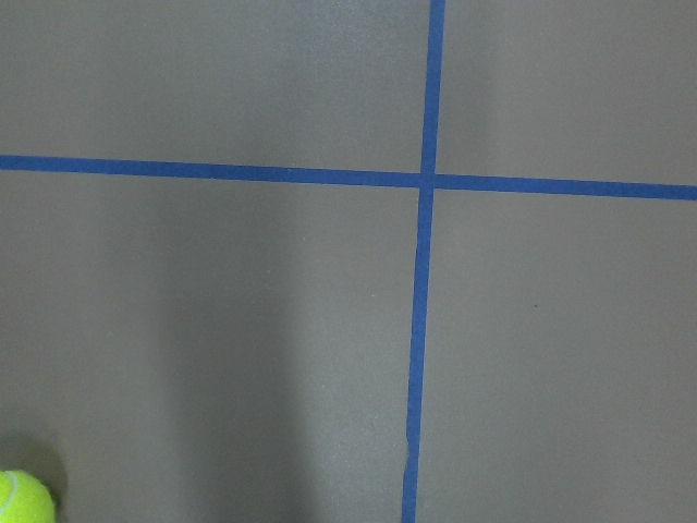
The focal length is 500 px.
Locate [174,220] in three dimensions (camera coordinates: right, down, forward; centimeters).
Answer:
(-12.2, -2.7, 35.3)

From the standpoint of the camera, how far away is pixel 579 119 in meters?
0.352

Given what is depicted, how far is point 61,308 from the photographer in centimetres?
35.5

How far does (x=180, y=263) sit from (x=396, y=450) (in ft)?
0.674

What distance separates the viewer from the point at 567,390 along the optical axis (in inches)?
14.28

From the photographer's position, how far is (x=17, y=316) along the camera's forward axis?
0.355m

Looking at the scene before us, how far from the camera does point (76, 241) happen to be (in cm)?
35.3

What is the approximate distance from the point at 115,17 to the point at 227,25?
3.01 inches

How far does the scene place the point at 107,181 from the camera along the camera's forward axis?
0.351 metres

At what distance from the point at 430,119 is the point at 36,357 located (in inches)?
12.84

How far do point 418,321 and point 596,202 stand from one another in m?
0.152

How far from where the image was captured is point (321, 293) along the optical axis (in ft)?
1.172

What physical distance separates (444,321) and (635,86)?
0.212 meters

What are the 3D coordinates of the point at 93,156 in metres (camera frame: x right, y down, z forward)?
(-0.178, -0.072, 0.350)

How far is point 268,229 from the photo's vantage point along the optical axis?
0.354 metres

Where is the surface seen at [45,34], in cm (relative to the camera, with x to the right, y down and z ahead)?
(-20.9, -15.5, 34.4)

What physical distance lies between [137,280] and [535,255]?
28.2cm

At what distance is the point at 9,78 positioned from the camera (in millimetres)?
346
